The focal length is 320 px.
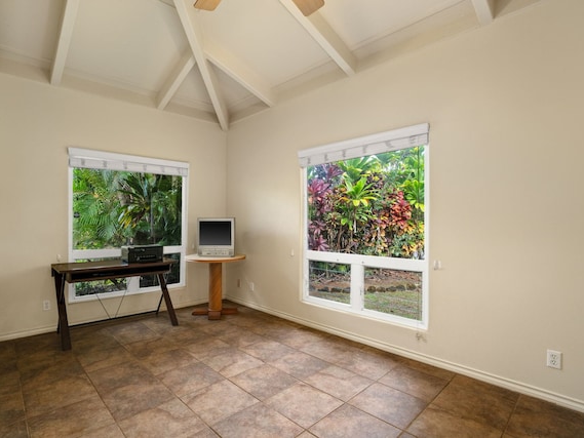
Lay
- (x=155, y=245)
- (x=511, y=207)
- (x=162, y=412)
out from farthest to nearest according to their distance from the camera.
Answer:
(x=155, y=245) > (x=511, y=207) > (x=162, y=412)

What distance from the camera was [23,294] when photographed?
327 centimetres

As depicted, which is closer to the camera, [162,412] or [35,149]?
[162,412]

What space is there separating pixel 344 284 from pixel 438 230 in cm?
120

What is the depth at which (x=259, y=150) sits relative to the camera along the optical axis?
14.7 feet

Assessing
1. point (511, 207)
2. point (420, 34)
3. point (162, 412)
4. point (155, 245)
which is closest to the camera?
point (162, 412)

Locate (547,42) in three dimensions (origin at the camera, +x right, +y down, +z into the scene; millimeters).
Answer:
(1774, -1229, 2336)

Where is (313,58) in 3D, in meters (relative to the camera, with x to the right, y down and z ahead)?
(0.23, -1.73, 3.51)

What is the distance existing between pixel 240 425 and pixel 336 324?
178 centimetres

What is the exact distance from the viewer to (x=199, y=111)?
4.69 m

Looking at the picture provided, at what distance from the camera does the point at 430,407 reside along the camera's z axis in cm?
221

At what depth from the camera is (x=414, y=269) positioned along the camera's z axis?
304 cm

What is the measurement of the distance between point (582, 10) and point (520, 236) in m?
1.54

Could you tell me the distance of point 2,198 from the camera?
3.15 meters

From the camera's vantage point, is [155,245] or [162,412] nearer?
[162,412]

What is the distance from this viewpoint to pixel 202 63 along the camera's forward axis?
3474mm

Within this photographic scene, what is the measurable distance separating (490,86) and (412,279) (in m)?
1.72

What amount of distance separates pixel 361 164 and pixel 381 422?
2.32 metres

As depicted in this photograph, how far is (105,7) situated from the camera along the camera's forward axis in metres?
2.92

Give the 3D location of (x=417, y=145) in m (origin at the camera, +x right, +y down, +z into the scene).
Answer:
(1.11, -0.66, 2.93)

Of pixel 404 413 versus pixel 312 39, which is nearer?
pixel 404 413

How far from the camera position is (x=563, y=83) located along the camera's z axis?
7.48 ft

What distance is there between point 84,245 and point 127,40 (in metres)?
2.35
